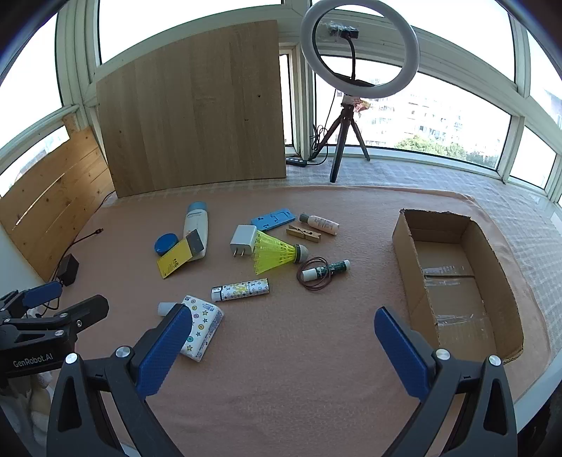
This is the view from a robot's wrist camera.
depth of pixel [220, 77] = 38 cm.
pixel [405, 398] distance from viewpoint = 17 cm.
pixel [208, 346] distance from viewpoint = 24 cm.
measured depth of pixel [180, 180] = 53 cm.
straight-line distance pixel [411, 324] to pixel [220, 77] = 60 cm.
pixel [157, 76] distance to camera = 36 cm.
